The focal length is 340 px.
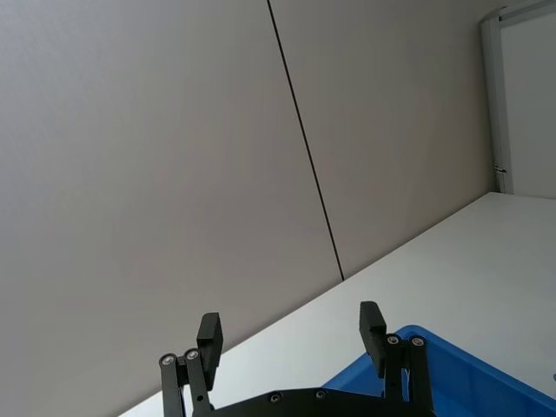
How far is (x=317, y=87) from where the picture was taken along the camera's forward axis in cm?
53.3

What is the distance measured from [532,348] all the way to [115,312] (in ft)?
1.623

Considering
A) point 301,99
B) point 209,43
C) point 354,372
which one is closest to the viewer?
point 354,372

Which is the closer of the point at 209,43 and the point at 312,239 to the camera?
the point at 209,43

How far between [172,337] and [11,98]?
1.155ft

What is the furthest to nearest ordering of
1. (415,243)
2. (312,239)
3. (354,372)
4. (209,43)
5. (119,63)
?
1. (415,243)
2. (312,239)
3. (209,43)
4. (119,63)
5. (354,372)

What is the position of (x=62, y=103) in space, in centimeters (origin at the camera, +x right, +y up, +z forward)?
(-24.7, 11.3, 38.5)

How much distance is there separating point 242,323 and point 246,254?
11.1cm

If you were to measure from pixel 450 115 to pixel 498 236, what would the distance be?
0.252 metres

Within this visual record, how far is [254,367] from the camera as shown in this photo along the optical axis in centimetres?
46.0

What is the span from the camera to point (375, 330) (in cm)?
15.8

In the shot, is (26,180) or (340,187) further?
(340,187)

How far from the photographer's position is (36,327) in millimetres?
402

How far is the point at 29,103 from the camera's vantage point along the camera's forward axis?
1.217ft

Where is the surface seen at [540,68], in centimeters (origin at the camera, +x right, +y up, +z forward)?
(46.2, 23.9, 60.0)

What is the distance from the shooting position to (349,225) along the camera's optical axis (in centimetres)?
60.3

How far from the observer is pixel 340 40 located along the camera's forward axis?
0.539 metres

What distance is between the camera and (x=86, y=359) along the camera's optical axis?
433 mm

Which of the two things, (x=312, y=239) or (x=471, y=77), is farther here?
(x=471, y=77)

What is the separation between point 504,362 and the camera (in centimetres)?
36.4

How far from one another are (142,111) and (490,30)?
25.58 inches

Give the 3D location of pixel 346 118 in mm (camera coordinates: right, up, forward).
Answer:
(110, 141, 567)

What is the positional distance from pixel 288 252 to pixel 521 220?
440 mm
